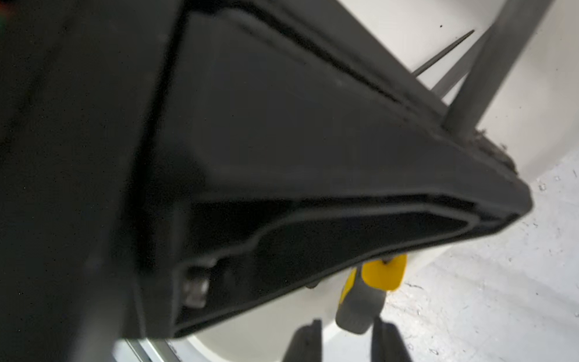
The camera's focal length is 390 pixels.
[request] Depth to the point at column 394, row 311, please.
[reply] 23.7cm
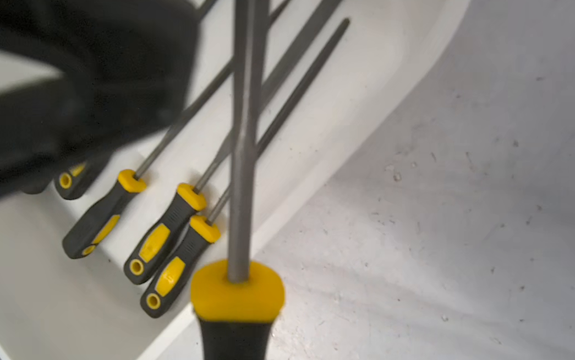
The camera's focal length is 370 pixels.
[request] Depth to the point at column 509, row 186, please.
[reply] 16.9cm
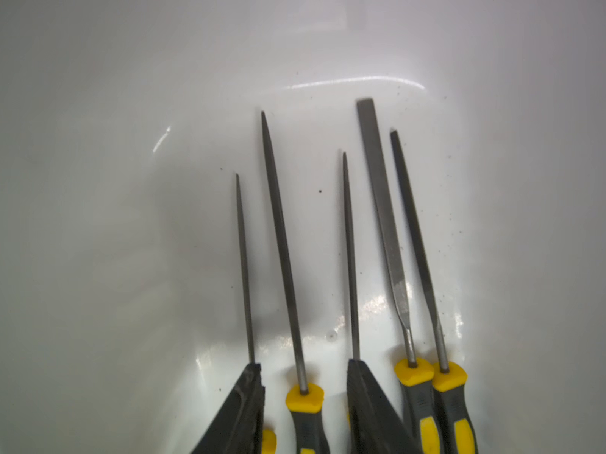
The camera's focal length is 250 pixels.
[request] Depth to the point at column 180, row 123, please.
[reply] 10.2cm
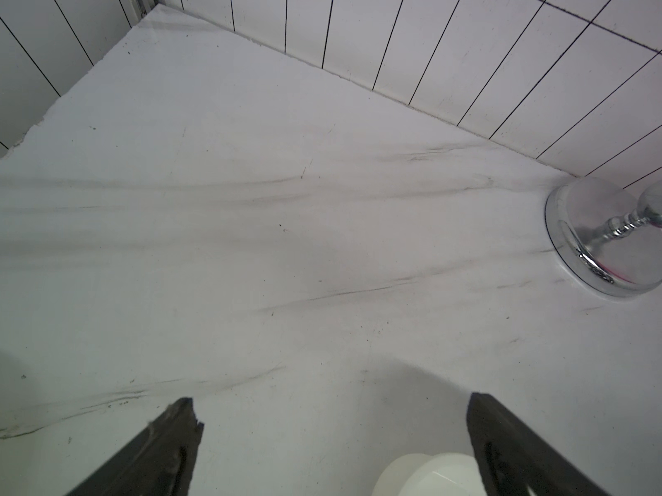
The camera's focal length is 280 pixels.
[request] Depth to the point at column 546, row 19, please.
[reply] 29.4cm
